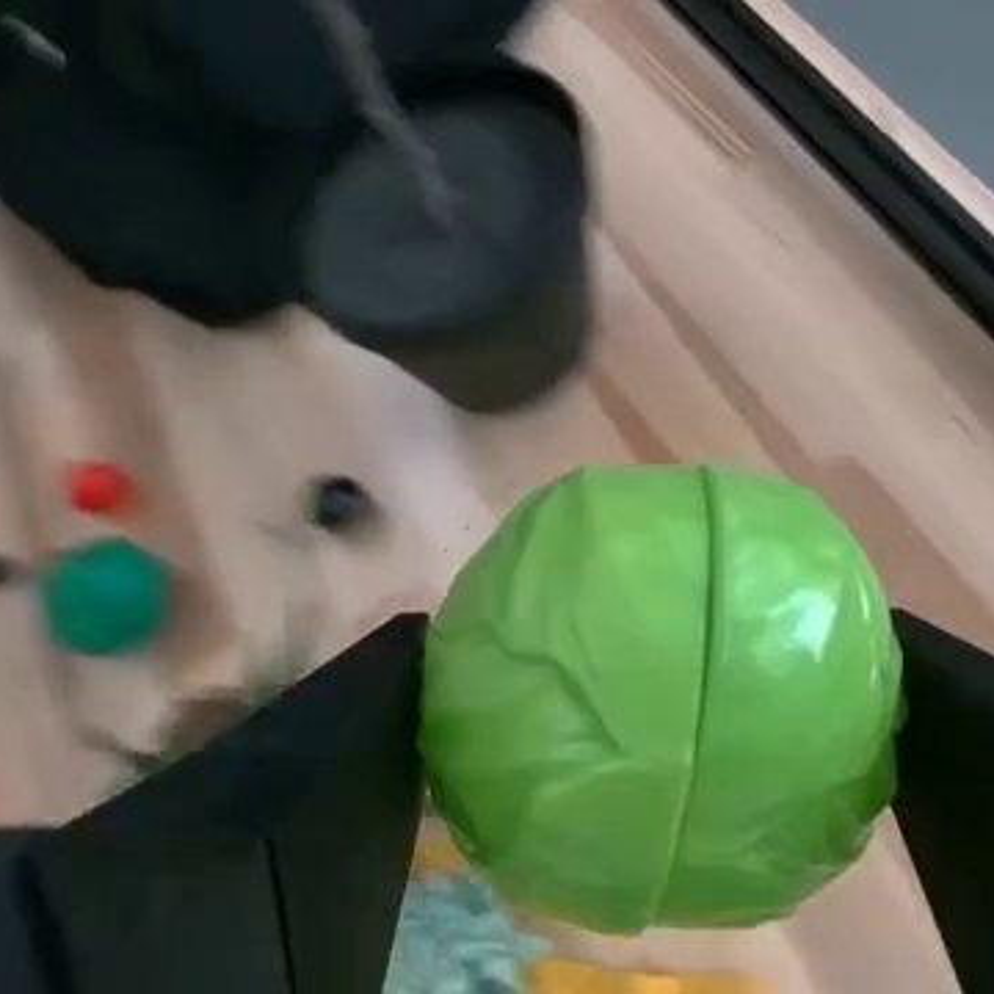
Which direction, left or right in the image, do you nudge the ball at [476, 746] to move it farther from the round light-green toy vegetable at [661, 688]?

left

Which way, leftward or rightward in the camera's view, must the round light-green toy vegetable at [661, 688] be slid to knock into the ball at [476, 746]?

leftward

